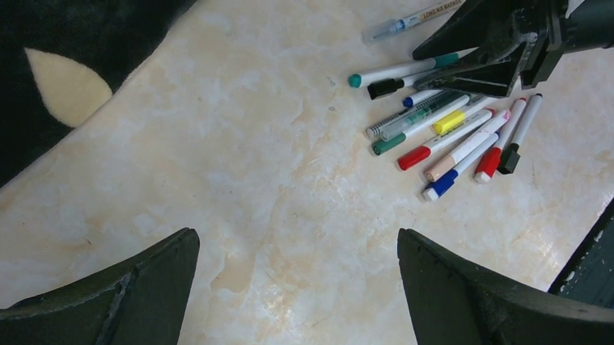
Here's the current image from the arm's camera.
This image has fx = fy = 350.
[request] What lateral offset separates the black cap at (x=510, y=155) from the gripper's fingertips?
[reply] Right by 219 mm
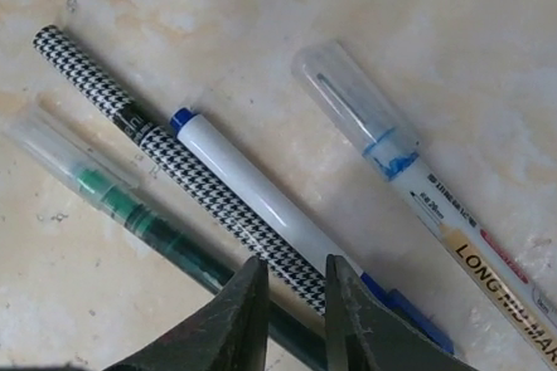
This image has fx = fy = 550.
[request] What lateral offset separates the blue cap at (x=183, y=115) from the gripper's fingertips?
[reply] Left by 34 mm
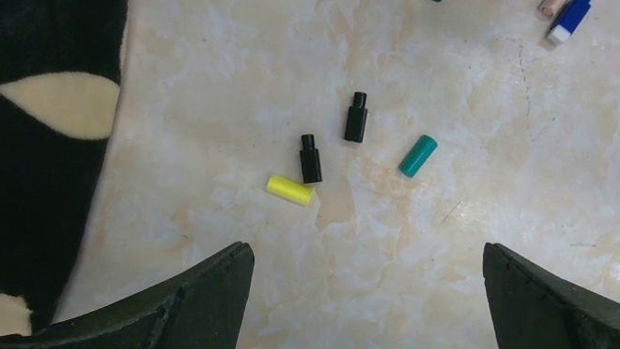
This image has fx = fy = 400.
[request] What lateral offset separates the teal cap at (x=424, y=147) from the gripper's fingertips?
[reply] Right by 40 mm
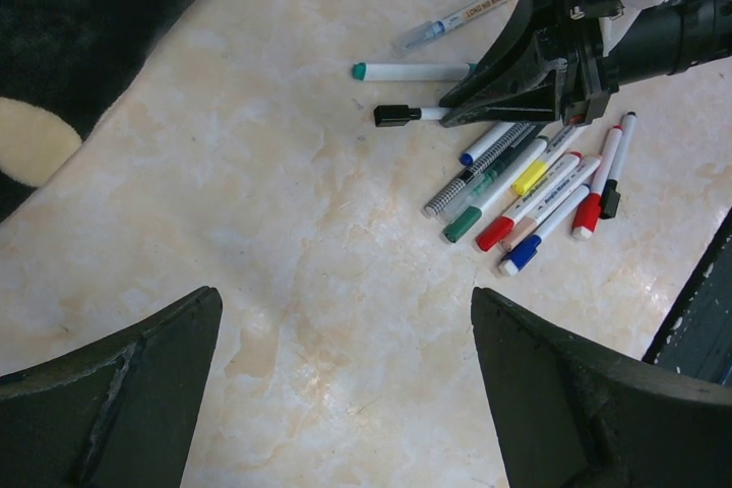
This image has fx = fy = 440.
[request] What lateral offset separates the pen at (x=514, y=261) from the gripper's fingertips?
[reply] Right by 127 mm
